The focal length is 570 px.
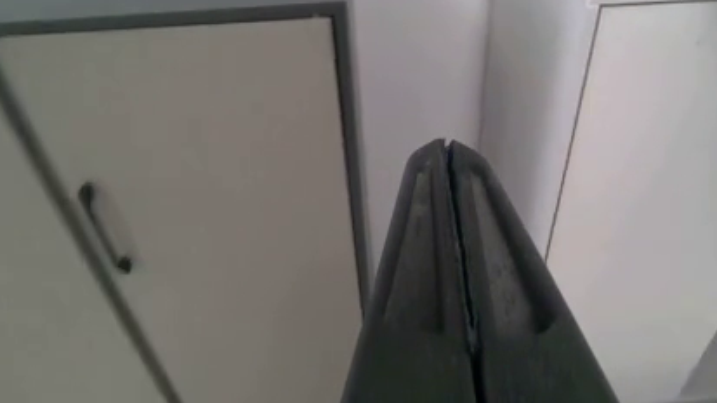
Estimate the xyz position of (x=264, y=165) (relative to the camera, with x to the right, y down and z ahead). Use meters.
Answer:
(-0.078, -0.030, 0.488)

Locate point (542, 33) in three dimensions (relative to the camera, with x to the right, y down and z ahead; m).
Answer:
(0.168, -0.153, 0.503)

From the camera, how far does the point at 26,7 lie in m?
0.43

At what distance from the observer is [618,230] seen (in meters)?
0.56

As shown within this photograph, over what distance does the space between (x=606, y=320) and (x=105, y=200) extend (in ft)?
1.83

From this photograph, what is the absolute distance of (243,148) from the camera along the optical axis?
0.47 metres

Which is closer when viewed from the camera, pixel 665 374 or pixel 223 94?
pixel 223 94

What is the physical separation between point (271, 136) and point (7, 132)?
0.20 metres

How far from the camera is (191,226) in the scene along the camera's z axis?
533mm

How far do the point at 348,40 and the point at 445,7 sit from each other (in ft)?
1.07

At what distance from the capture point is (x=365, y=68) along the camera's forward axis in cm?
74.9

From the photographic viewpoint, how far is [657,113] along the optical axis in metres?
0.47

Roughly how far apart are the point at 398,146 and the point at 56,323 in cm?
47.6

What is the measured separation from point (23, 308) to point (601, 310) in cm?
62.6

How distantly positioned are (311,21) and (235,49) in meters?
0.06

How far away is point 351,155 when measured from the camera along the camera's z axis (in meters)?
0.49

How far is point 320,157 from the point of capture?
19.06 inches

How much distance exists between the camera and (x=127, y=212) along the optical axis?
51.9 cm

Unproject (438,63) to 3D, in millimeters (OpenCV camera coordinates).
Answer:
(106, -183, 745)

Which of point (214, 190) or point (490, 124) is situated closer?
point (214, 190)
